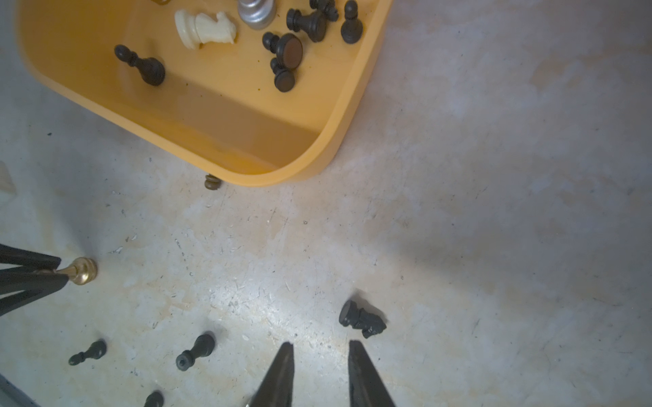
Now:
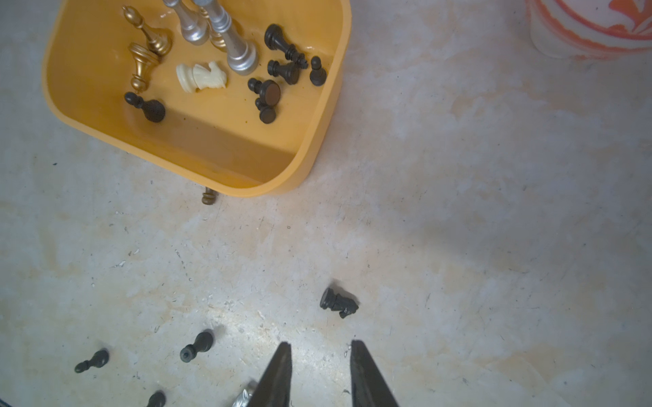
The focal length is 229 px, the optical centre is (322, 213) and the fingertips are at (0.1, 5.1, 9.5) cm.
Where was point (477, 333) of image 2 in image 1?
[540, 375]
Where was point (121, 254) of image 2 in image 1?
[118, 239]
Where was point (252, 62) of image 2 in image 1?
[268, 11]
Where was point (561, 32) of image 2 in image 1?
out of view
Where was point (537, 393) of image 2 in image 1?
out of view
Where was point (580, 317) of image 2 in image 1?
out of view
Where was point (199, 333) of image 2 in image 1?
[200, 335]
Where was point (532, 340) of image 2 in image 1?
[616, 392]
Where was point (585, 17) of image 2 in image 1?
out of view
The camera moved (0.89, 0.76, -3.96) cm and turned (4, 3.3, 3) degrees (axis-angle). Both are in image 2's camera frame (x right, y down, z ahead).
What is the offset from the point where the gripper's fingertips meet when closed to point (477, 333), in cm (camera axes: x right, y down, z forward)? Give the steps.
Match in image 1: (540, 375)
Lens distortion: small
Without the rotation = (540, 375) rotated by (-4, -3.3, -3) degrees = (535, 379)
Parallax in x = 535 − 477 = 58 px
Pixels from centre = 535 − 322 = 213 px
Depth = (focal length × move right − pixels from centre × move ahead) / parallax = (229 × 0.89 − 213 × (-3.96)) / 58 = (203.81 − (-843.48)) / 58 = 1047.29 / 58 = 18.1 cm
Right of the camera ≈ 12.4 cm
Down from the camera ≈ 8.9 cm
Offset = (right, down, depth) − fingertips = (12.4, 8.9, 18.1) − (0.1, 5.1, 9.5) = (12.3, 3.8, 8.6) cm
Between the fingers? no
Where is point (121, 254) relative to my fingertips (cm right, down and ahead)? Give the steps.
Match in image 1: (118, 239)
Lens distortion: small
Without the rotation = (118, 239) rotated by (-4, -3.3, -3) degrees = (92, 269)
Parallax in x = 92 − 121 = -29 px
Pixels from centre = 92 − 322 = -230 px
Depth = (focal length × move right − pixels from centre × move ahead) / parallax = (229 × 0.89 − (-230) × (-3.96)) / (-29) = (203.81 − 910.8) / (-29) = -706.99 / (-29) = 24.4 cm
Right of the camera ≈ -21.5 cm
Down from the camera ≈ 4.1 cm
Offset = (right, down, depth) − fingertips = (-21.5, 4.1, 24.4) − (0.1, 5.1, 9.5) = (-21.6, -1.0, 14.9) cm
Between the fingers? no
